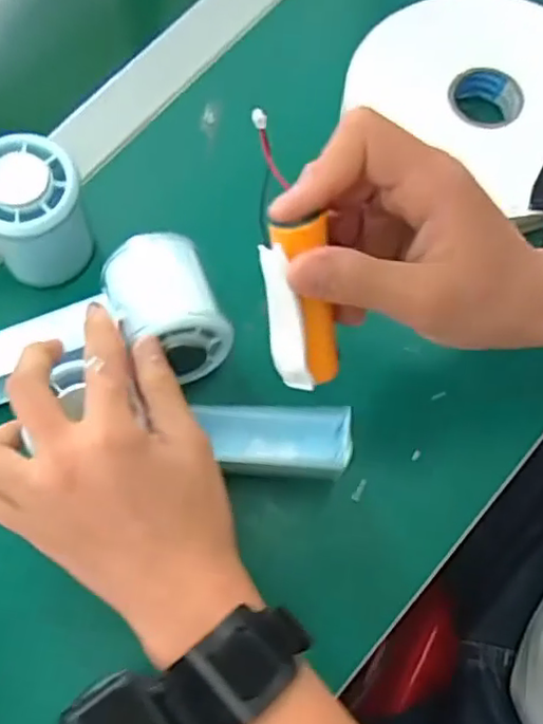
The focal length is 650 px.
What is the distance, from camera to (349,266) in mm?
258

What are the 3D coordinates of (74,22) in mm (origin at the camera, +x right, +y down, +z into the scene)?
(-337, -539, 1148)

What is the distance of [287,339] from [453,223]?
7.5 centimetres

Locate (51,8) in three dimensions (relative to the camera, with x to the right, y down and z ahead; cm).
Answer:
(-36.9, -55.2, 113.0)

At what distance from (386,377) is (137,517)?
0.554 feet

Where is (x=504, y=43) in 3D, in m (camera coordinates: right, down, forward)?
(0.131, -0.178, 0.438)

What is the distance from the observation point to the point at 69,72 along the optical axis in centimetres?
117.3

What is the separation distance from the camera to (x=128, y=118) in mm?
424

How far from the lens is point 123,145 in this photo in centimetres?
42.0

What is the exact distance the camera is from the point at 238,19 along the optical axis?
45.7 cm

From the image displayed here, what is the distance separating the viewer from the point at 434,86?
1.413ft

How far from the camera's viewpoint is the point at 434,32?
439 millimetres

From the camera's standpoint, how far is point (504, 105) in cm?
44.4

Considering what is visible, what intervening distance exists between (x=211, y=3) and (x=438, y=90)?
0.15m

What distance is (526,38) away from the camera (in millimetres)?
440
